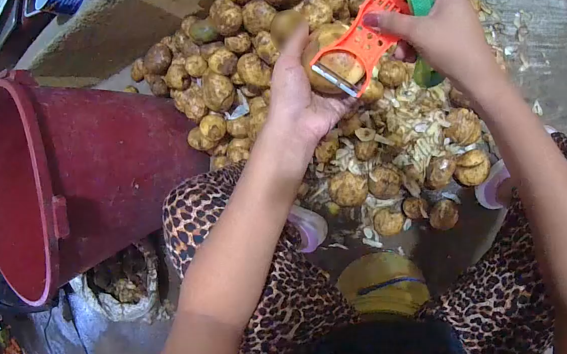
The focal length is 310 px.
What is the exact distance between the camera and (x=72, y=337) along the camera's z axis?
3.909 ft

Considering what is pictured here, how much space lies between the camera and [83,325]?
3.731ft

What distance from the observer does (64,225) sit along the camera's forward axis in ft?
1.168

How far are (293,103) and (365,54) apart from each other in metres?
0.082

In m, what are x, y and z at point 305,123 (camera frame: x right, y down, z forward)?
(0.020, -0.050, 0.292)

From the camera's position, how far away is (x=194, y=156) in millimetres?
771

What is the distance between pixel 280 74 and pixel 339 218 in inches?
20.67

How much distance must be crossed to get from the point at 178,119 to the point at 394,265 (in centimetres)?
62.9

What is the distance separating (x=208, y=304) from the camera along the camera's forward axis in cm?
27.1

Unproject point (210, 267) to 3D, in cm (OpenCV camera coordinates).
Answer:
(-7.0, 8.4, 28.1)

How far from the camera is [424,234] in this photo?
0.707 m

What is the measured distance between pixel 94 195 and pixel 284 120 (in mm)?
367

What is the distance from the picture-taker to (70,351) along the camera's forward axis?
123.2 cm

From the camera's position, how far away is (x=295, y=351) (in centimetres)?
34.9

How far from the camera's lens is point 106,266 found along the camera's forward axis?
90.2 cm

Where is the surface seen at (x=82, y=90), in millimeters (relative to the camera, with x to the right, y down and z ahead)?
(-386, -182, 498)
